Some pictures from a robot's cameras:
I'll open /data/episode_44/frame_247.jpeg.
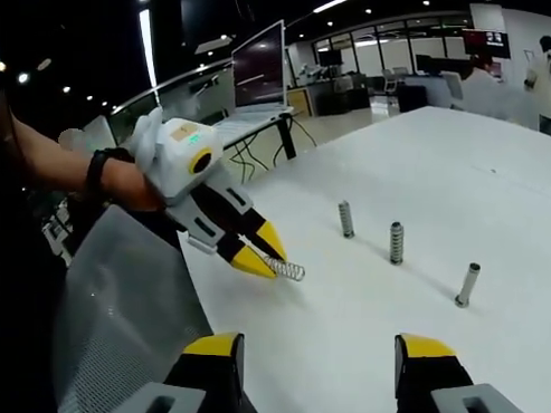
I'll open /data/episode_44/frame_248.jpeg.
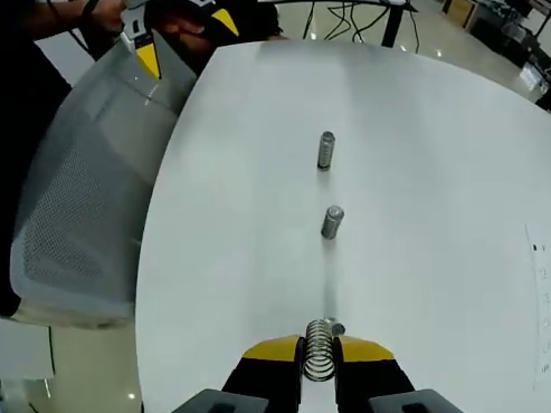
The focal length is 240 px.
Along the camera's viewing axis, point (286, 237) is 0.25m out.
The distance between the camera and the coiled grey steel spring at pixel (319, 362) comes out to 0.09m.
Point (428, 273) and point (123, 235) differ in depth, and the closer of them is point (428, 273).
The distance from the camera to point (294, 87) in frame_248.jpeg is 0.36m.
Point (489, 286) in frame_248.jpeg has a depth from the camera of 0.19m.
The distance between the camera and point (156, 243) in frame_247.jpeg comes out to 0.41m.
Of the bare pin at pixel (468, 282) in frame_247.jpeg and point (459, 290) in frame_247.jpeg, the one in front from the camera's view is the bare pin at pixel (468, 282) in frame_247.jpeg.
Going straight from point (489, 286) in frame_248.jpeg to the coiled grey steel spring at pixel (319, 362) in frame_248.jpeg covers 0.27m.
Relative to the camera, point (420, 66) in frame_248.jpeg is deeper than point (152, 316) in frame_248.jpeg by 0.16m.
